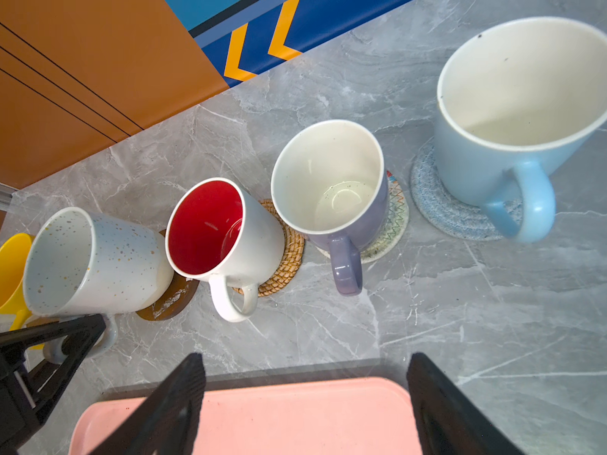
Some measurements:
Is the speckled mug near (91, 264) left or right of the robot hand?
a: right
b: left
b
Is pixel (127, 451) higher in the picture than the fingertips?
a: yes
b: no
b
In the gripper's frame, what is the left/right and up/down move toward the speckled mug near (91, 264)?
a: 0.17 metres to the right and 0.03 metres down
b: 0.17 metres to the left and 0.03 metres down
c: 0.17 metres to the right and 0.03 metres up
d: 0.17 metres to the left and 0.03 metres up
b
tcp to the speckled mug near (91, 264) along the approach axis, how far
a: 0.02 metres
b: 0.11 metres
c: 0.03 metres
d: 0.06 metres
b
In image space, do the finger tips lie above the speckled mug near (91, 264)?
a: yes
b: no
b
